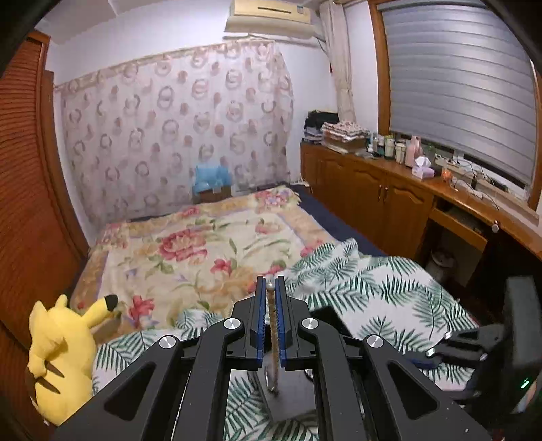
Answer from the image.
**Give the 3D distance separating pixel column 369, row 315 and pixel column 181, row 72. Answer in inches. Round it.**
82 in

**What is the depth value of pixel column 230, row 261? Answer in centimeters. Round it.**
88 cm

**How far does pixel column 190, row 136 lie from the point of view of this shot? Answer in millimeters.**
1665 mm

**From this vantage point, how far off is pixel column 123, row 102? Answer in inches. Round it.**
48 in

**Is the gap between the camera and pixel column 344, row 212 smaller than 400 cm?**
Yes

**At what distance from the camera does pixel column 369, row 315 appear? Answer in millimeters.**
304 mm

